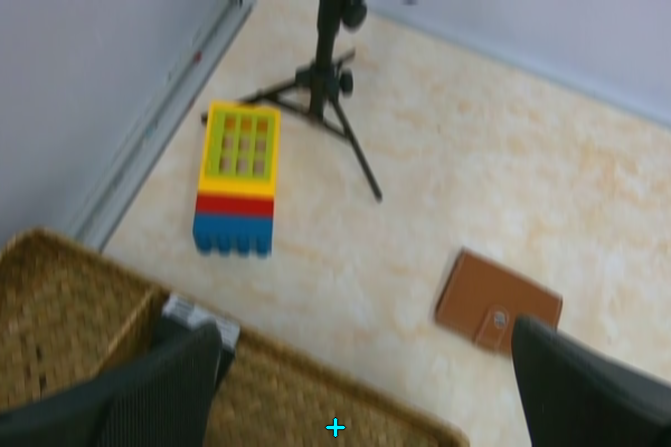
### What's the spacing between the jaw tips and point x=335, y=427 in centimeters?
about 25.3 cm

